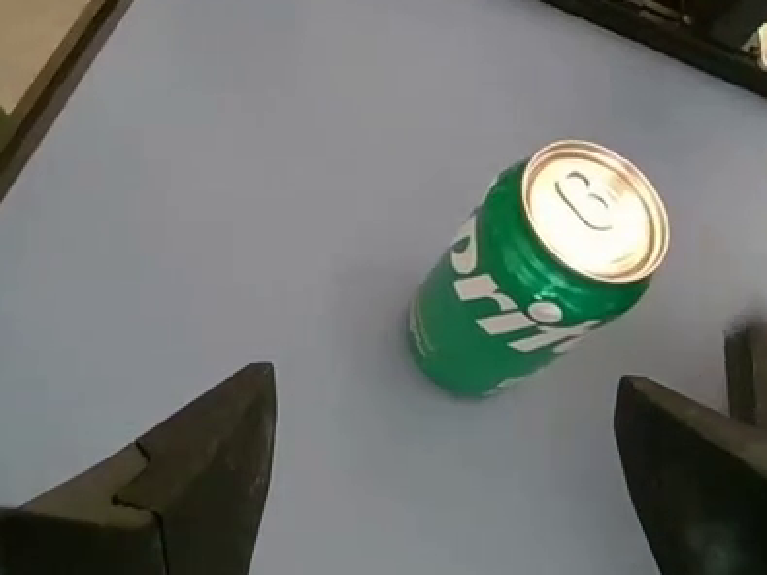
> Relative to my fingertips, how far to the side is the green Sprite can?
39 mm to the right.
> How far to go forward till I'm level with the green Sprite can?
96 mm.
